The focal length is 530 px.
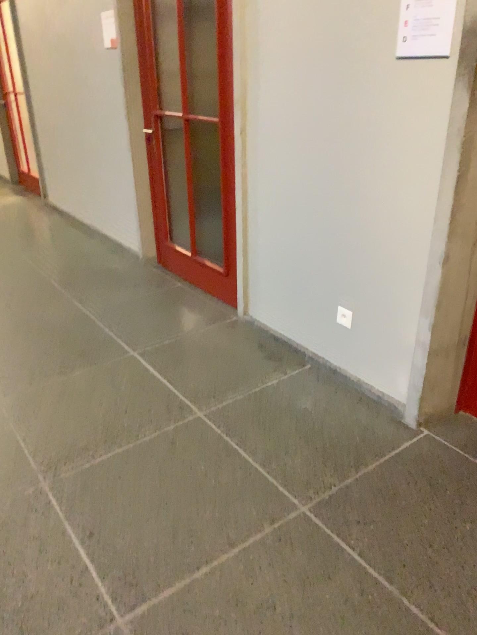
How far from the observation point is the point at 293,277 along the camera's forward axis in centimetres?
265

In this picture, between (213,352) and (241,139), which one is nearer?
(241,139)

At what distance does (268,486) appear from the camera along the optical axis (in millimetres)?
1940

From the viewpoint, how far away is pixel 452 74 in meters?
1.69

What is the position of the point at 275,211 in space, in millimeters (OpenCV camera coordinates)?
(191, -498, 2625)

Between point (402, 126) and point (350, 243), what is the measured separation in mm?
538

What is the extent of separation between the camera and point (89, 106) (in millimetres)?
4211

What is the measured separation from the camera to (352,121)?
6.84 ft

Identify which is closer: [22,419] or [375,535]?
[375,535]

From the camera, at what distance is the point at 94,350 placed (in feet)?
9.45

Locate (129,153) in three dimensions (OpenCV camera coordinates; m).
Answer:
(-0.77, -1.12, 3.76)

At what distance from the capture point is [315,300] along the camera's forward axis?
2.57 metres

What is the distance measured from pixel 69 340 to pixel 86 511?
1336mm

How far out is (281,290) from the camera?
2.77 meters

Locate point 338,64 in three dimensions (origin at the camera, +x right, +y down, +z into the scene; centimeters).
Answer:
(39, -97, 207)

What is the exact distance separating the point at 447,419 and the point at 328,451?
1.83 feet

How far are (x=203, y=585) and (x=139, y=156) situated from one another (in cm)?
289

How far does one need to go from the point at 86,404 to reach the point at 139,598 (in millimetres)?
1051

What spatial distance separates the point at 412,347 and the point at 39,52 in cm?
442

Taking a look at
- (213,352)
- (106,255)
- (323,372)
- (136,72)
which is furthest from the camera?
(106,255)

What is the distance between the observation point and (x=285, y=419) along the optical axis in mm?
2301

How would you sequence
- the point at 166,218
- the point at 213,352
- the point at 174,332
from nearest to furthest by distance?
the point at 213,352 → the point at 174,332 → the point at 166,218
